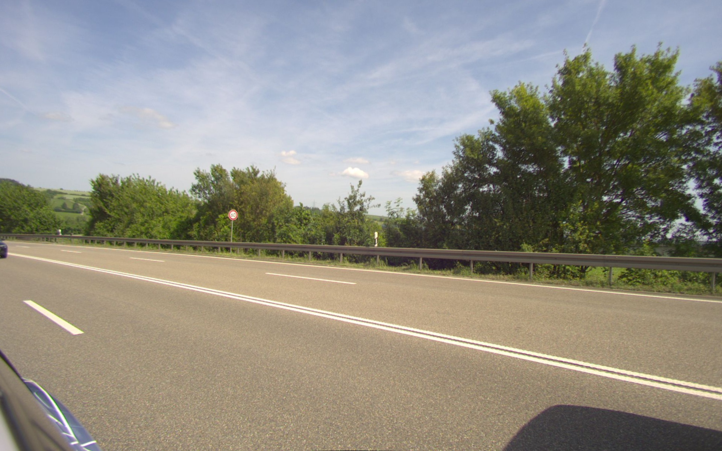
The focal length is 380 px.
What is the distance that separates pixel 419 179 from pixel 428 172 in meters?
0.66

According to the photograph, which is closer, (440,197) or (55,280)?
(55,280)

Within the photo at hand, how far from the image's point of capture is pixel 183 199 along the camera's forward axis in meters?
35.8

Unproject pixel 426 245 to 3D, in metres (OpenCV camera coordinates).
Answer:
(3.03, 0.91, 15.99)

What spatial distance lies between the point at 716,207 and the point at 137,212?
43.4m

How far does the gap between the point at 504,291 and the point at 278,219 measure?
1631cm

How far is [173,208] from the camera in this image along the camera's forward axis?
34160mm

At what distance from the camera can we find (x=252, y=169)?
2944 cm

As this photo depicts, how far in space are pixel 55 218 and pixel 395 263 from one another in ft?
204

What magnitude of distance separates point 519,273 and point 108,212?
1650 inches

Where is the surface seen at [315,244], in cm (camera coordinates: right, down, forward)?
(-214, 108, 2024)

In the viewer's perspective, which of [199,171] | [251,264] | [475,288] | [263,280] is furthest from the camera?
[199,171]

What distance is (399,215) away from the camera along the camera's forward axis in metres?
17.0

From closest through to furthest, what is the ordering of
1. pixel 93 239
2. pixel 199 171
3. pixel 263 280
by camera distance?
pixel 263 280
pixel 199 171
pixel 93 239

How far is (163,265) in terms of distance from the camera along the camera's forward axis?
16766 millimetres

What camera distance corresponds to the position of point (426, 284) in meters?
10.5

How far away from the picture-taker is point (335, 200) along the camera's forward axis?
20.0 metres

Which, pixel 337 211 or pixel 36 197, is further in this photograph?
pixel 36 197

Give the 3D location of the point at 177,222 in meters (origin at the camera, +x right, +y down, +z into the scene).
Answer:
(-14.32, -0.16, 30.24)

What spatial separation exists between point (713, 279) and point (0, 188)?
262 feet

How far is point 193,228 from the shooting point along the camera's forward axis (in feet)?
101

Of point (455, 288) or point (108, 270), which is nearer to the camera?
point (455, 288)

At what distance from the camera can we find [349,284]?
10410 millimetres
